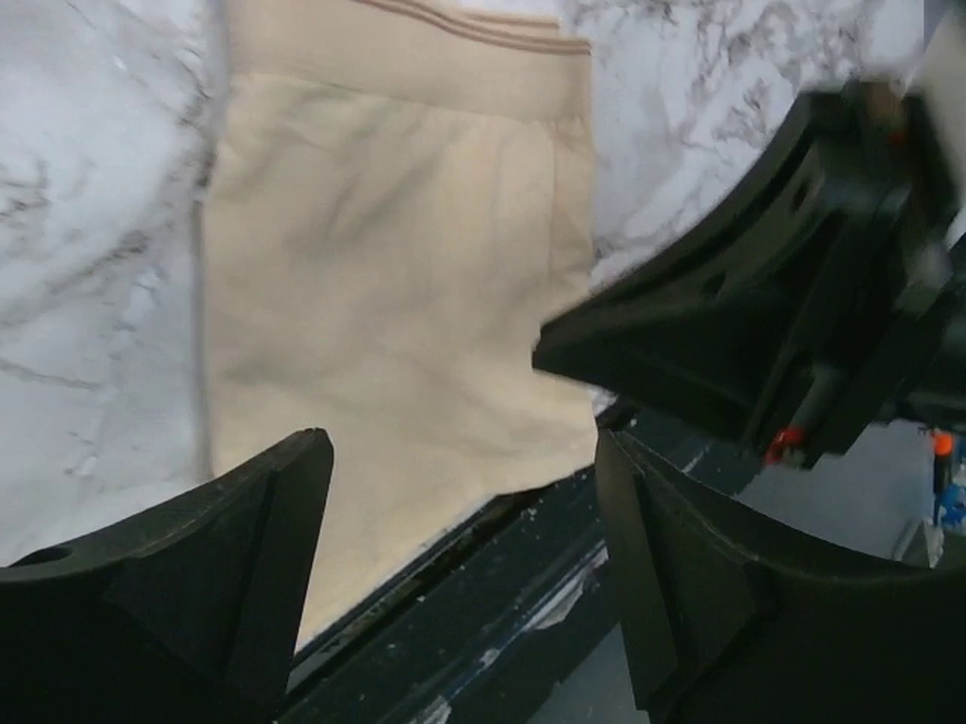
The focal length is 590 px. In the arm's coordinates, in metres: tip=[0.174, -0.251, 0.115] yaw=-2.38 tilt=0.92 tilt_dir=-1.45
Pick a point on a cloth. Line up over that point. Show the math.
Cloth: at (397, 210)
Where the gripper would land: (305, 380)
Error right in the picture ≈ 0.042 m
Error up in the picture ≈ 0.065 m
Picture right, in the arm's axes = (cos(yaw), sin(yaw)) = (cos(-2.38), sin(-2.38)) = (-0.724, -0.690)
Picture up, in the arm's axes = (-sin(yaw), cos(yaw)) = (0.690, -0.724)
Move = error right * picture right + error up * picture up = 0.042 * (-0.724, -0.690) + 0.065 * (0.690, -0.724) = (0.014, -0.076) m
Target = tip + move = (0.174, -0.251) + (0.014, -0.076) = (0.188, -0.327) m
Distance to move = sqrt(0.014^2 + (-0.076)^2) = 0.077 m
Lined up before the move (within 0.02 m)? 0.077 >= 0.02, so no
